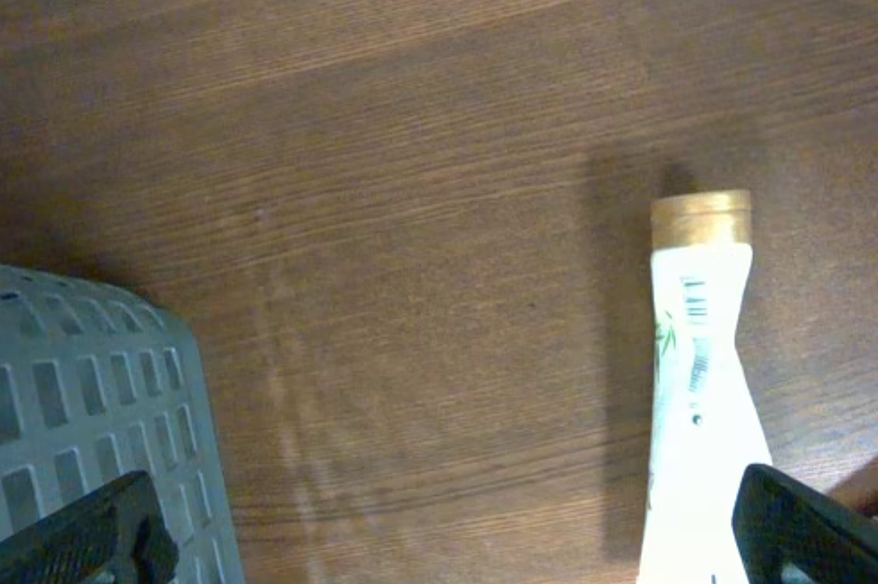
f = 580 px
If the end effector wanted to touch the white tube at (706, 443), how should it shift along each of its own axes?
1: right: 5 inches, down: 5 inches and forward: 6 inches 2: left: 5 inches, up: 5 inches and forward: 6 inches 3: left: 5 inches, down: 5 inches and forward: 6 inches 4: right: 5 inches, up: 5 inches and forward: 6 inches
1
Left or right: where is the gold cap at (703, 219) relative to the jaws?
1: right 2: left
1
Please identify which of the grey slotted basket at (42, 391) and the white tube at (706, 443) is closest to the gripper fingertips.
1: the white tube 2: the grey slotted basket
2
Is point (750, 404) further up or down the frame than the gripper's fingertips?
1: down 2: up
2
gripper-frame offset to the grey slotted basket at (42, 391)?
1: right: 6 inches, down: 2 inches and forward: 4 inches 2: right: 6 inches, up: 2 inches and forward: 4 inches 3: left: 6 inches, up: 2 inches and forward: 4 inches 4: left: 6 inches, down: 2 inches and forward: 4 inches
4
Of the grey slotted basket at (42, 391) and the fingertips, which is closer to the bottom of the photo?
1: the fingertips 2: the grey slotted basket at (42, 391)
1
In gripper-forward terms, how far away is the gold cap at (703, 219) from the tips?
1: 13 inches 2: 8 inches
2
